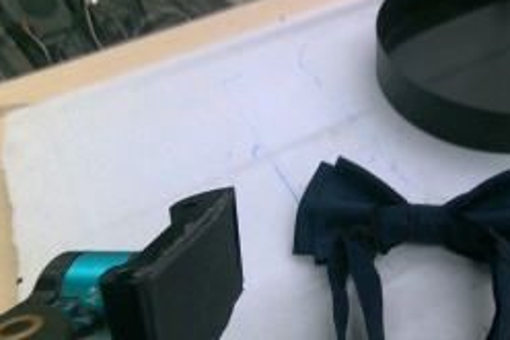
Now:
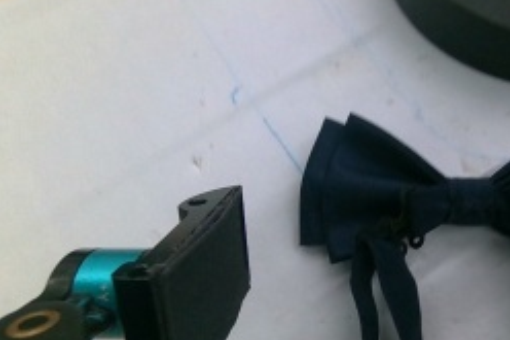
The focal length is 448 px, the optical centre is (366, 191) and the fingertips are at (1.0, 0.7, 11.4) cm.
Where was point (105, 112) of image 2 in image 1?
[156, 158]
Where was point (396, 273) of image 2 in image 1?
[365, 268]
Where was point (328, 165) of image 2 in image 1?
[319, 193]
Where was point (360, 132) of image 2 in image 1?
[346, 170]
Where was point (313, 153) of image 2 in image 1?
[309, 186]
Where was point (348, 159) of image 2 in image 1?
[335, 189]
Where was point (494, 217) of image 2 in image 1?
[444, 232]
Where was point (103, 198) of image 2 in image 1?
[145, 216]
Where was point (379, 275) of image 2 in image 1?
[352, 273]
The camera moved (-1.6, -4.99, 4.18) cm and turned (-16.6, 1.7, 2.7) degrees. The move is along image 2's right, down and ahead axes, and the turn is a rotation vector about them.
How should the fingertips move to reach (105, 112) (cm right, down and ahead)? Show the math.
In image 1: (156, 158)
Lens distortion: small
Without the rotation = (156, 158) rotated by (16.6, -1.7, -2.7) degrees = (121, 31)
Shift in y = 31 - 112 = -81 px
Pixels from centre = 31 - 191 = -160 px
Depth = (focal length * move down - pixels from centre * move ahead) / shift = (448 * (-4.99) - (-160) * 4.18) / (-81) = (-2235.52 - (-668.8)) / (-81) = -1566.72 / (-81) = 19.3 cm
Right of the camera = (x - centre x) * depth / focal length = (105 - 366) * 19.3 / 448 = -11.2 cm
Down from the camera = (y - centre y) * depth / focal length = (112 - 191) * 19.3 / 448 = -3.4 cm
From the fingertips = (right, down, depth) - fingertips = (-11.2, -3.4, 19.3) - (1.0, 0.7, 11.4) = (-12.2, -4.1, 7.9) cm
If I closed now, would that point be between the fingertips? no
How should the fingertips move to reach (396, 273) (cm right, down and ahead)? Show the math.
In image 1: (365, 268)
Lens distortion: small
Without the rotation = (365, 268) rotated by (16.6, -1.7, -2.7) degrees = (352, 138)
Shift in y = 138 - 273 = -135 px
Pixels from centre = 138 - 191 = -53 px
Depth = (focal length * move down - pixels from centre * move ahead) / shift = (448 * (-4.99) - (-53) * 4.18) / (-135) = (-2235.52 - (-221.54)) / (-135) = -2013.98 / (-135) = 14.9 cm
Right of the camera = (x - centre x) * depth / focal length = (396 - 366) * 14.9 / 448 = 1.0 cm
Down from the camera = (y - centre y) * depth / focal length = (273 - 191) * 14.9 / 448 = 2.7 cm
From the fingertips = (right, down, depth) - fingertips = (1.0, 2.7, 14.9) - (1.0, 0.7, 11.4) = (0.0, 2.0, 3.5) cm
If I closed now, would that point be between the fingertips? no
